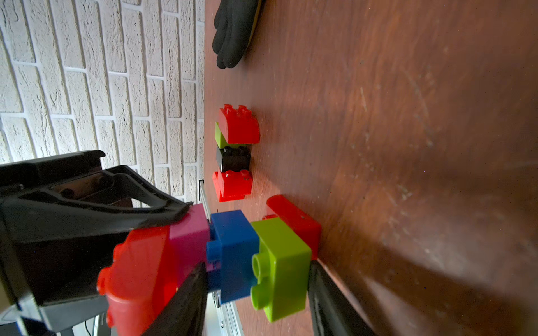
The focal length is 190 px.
Is `depth(the black glove near column 236, row 16) - depth(the lego near column 234, row 244)` positive or negative? Return JSON.
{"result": "positive"}
Suppose both were swapped for identical balls at the same spots. Which ball would appear tinier, the lime green brick near column 281, row 264 or the black glove near column 236, row 16? Return JSON.
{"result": "the black glove"}
Taking the top-left corner as the origin, which would have the minimum y pixel coordinate, the lime green brick near column 281, row 264 or the black glove near column 236, row 16? Return JSON.
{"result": "the black glove"}
If you swept your eyes down from the top edge of the picture, which of the black glove near column 236, row 16 or the lego near column 234, row 244 would you come to first? Return JSON.
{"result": "the black glove"}
